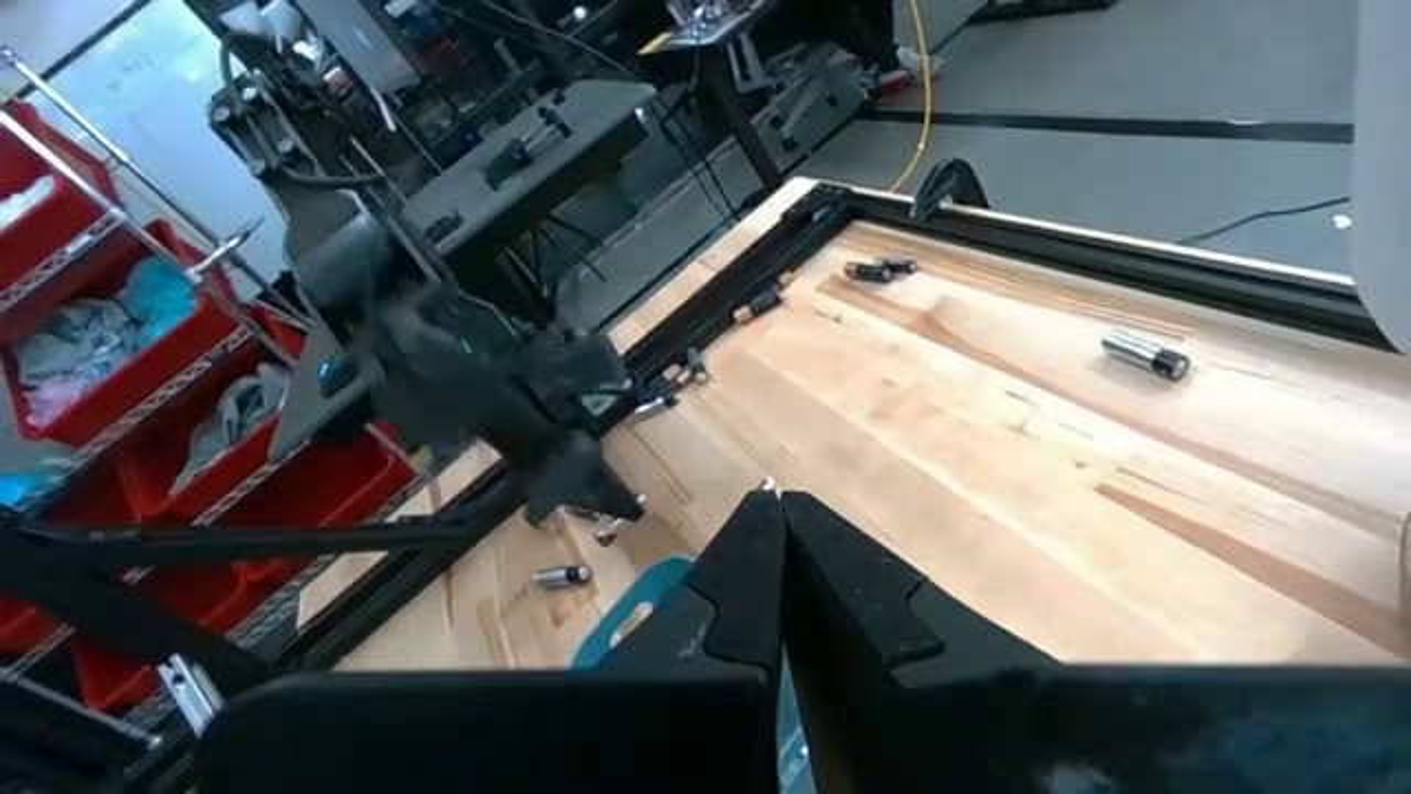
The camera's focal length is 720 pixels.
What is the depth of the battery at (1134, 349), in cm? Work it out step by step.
Physical size ≈ 5.0 cm
Edges: (1106, 338), (1187, 372)
Size in the image = √((1187 − 1106)² + (372 − 338)²) = 88 px
Depth = focal length × physical size / size in the image = 720 × 5.0 / 88 = 40.9 cm
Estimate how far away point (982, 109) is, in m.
2.717
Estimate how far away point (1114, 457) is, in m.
0.389
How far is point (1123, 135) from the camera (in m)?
2.110
